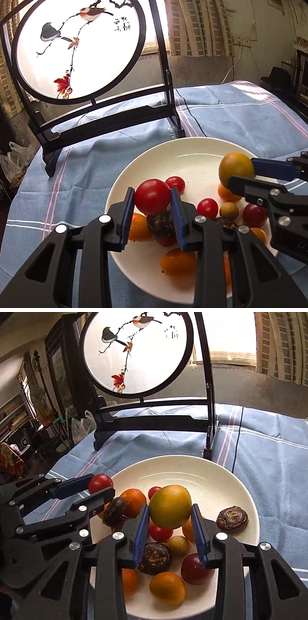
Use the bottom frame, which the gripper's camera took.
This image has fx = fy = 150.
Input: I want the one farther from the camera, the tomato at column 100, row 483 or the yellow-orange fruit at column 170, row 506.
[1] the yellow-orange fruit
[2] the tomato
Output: 2
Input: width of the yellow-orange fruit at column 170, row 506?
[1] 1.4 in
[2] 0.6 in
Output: 1
